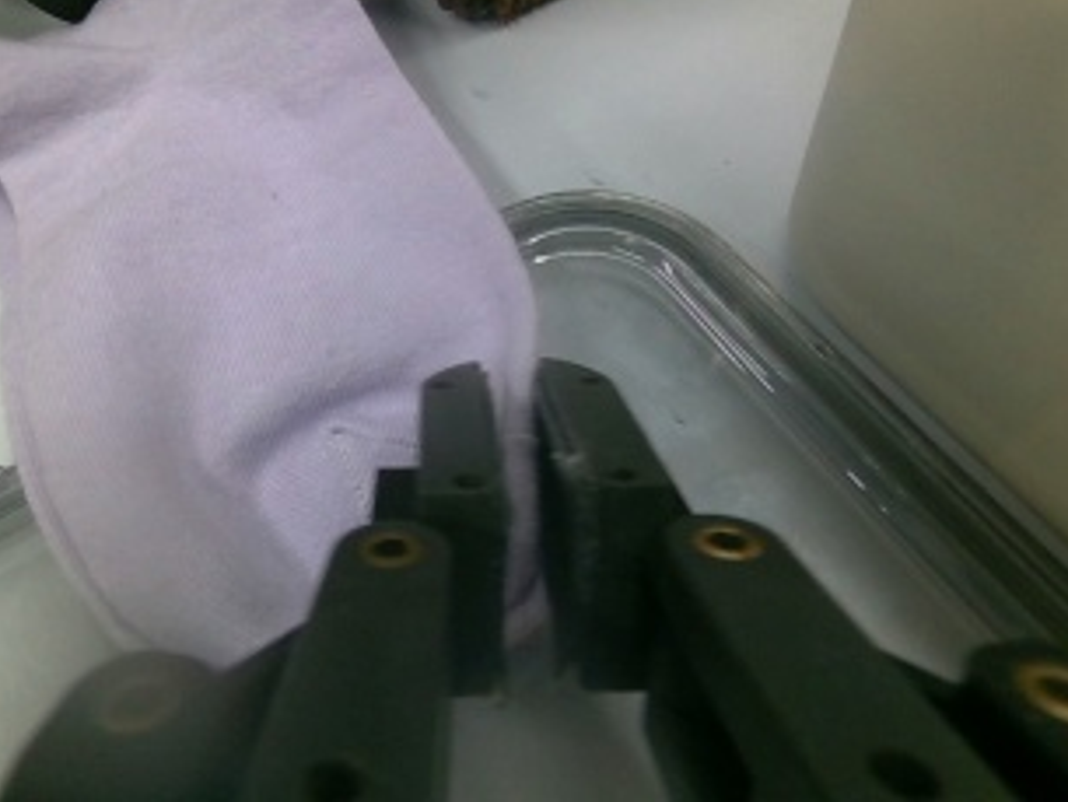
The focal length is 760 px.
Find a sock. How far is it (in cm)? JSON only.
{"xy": [232, 313], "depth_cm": 11.6}
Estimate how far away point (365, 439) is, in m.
0.10
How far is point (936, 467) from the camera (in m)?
0.11
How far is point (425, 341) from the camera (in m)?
0.11
